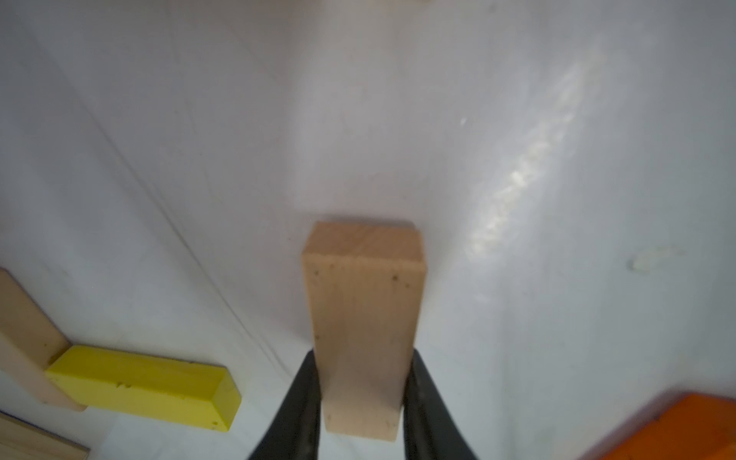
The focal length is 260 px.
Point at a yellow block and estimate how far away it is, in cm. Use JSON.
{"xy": [180, 391], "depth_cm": 11.5}
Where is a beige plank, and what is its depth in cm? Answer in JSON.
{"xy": [356, 302], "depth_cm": 6.7}
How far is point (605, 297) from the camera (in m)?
0.071
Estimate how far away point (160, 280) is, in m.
0.098
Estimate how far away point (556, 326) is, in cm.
7.9
